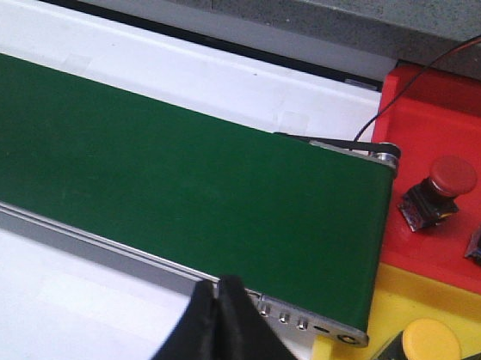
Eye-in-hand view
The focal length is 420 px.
In the camera view, is neither 'the gripper is left of the yellow-capped button near (432,348)' nor 'the yellow-capped button near (432,348) is right of the gripper' false? Answer in JSON. -> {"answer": "yes"}
To grab the red button near (453,175), should the gripper head right or left in the camera's view? Answer in JSON. -> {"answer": "right"}
